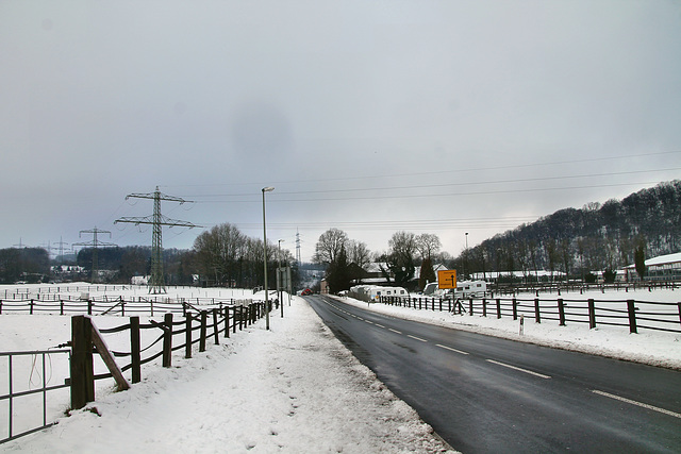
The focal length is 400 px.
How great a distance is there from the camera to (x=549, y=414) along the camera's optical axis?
6398 millimetres

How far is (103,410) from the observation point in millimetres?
5527

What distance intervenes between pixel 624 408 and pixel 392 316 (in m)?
29.2

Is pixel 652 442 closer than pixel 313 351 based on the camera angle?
Yes

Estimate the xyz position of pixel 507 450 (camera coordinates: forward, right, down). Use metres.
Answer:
(5.04, 2.10, 2.82)

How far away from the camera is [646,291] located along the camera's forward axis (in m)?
50.4

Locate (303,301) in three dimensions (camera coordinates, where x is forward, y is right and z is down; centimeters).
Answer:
(7288, -670, 1360)

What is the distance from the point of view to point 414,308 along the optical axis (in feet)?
133

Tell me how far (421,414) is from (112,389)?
5.35 metres

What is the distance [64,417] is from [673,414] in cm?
887

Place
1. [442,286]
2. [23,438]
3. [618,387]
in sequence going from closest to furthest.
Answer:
[23,438], [618,387], [442,286]

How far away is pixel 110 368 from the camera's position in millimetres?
6406

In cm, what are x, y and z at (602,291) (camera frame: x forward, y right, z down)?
(5191, 3411, 844)

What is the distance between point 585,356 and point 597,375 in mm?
3094

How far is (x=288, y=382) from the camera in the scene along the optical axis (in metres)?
9.45

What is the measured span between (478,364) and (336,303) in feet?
182

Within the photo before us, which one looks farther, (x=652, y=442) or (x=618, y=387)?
(x=618, y=387)

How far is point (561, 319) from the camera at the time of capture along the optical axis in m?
17.8

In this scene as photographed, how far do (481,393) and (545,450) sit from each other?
9.63 ft

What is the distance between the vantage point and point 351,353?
14.0 meters

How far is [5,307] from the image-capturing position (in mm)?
40875

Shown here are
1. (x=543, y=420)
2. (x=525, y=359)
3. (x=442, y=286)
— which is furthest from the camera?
(x=442, y=286)

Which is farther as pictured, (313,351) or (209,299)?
(209,299)
